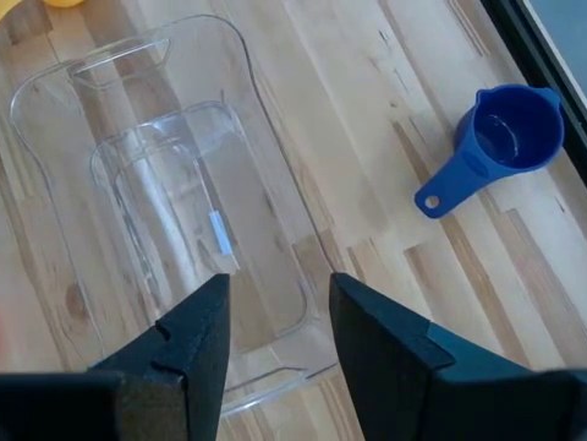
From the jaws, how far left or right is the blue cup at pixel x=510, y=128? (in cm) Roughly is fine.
23 centimetres to the right, approximately.
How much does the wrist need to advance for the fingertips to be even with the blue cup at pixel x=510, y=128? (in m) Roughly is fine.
About 0.28 metres.
